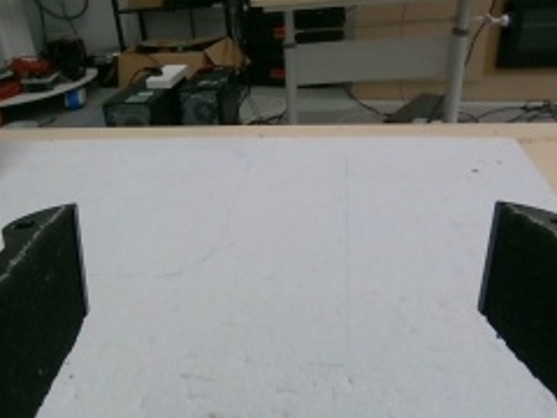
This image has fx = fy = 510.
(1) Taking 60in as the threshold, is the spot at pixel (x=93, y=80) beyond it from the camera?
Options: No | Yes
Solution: Yes
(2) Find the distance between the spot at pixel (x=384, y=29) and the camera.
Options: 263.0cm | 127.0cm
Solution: 263.0cm
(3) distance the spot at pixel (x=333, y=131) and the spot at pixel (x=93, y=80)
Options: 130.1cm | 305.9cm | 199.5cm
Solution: 305.9cm
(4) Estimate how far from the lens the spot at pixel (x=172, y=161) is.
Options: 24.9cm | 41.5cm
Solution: 41.5cm
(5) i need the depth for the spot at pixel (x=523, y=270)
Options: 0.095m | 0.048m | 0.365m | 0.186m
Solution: 0.095m
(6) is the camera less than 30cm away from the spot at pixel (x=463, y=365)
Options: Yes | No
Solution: Yes
